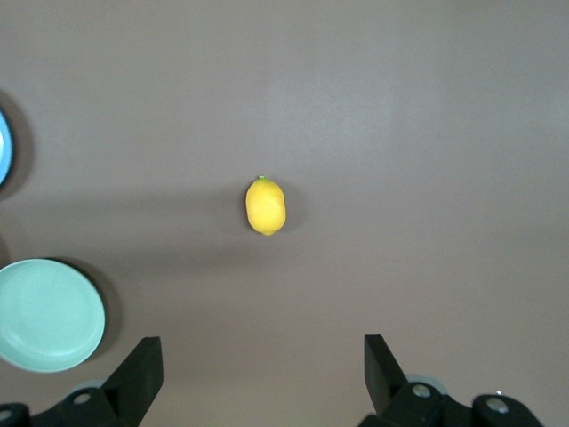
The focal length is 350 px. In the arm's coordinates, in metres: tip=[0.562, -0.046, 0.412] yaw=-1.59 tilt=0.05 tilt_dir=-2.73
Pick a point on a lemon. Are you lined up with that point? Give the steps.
Lemon: at (266, 205)
Going straight down, the gripper lands at: (272, 216)
Offset right in the image ≈ -0.008 m
Offset up in the image ≈ 0.016 m
Image right, in the arm's axes = (cos(yaw), sin(yaw)) = (cos(-1.59), sin(-1.59)) = (-0.019, -1.000)
Image up, in the arm's axes = (-sin(yaw), cos(yaw)) = (1.000, -0.019)
Move = offset right × image right + offset up × image up = -0.008 × (-0.019, -1.000) + 0.016 × (1.000, -0.019) = (0.016, 0.008) m
Target = tip + move = (0.562, -0.046) + (0.016, 0.008) = (0.578, -0.038) m
Distance to move = √(0.016² + 0.008²) = 0.018 m
Lined up (within 0.02 m)? 0.018 < 0.02, so yes
